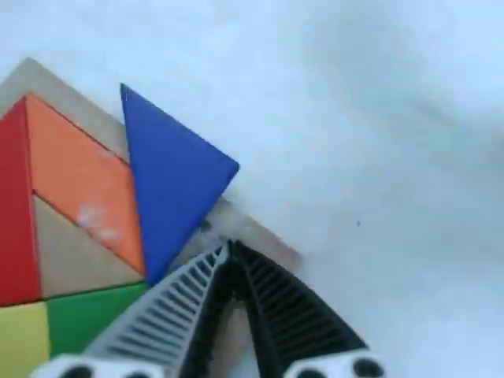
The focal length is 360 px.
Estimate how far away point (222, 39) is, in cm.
11.9
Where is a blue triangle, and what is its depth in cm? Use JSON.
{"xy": [183, 173], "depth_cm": 11.1}
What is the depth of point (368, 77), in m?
0.120
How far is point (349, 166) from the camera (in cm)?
11.9
